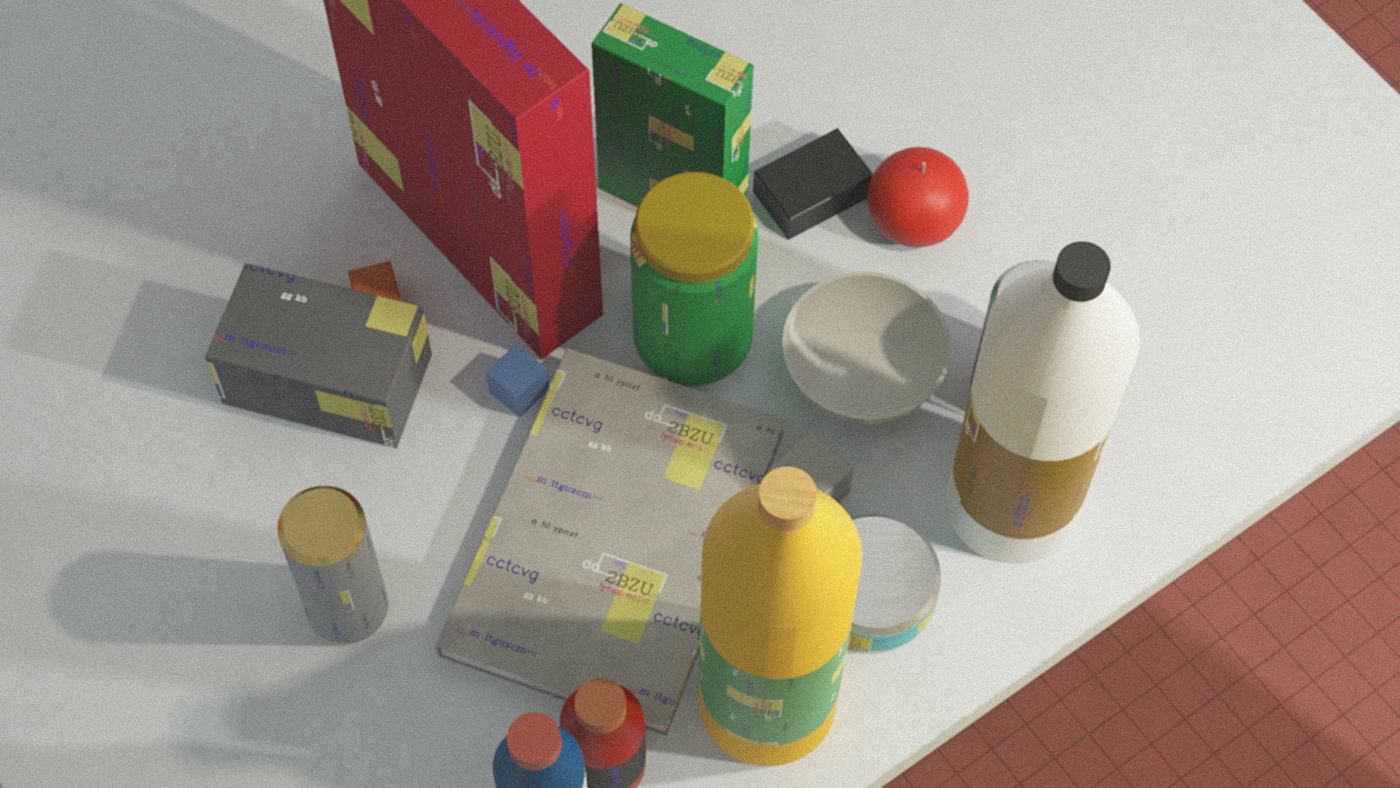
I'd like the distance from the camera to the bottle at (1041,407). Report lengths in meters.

1.36

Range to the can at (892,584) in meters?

1.51

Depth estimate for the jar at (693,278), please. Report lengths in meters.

1.48

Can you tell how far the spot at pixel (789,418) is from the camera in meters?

1.60

